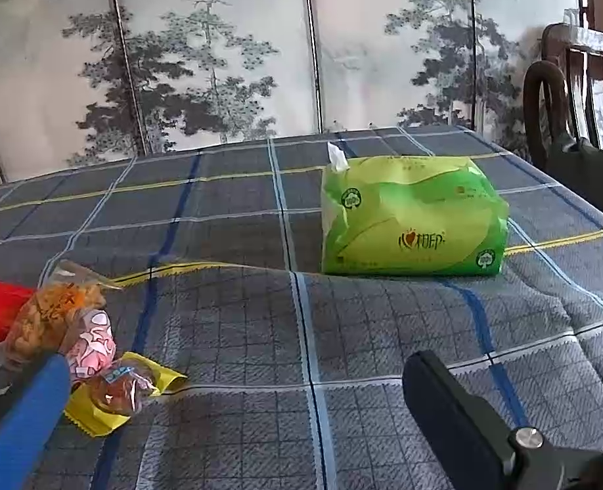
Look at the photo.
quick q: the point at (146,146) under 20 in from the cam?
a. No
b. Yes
a.
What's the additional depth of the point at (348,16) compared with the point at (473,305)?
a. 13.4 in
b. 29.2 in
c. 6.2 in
b.
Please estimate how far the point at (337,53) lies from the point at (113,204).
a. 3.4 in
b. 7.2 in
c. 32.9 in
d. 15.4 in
c.
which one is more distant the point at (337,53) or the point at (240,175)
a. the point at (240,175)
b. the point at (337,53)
b.
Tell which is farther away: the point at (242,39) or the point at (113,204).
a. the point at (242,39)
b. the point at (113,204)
a.
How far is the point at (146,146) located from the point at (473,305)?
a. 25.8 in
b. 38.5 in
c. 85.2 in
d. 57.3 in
b.
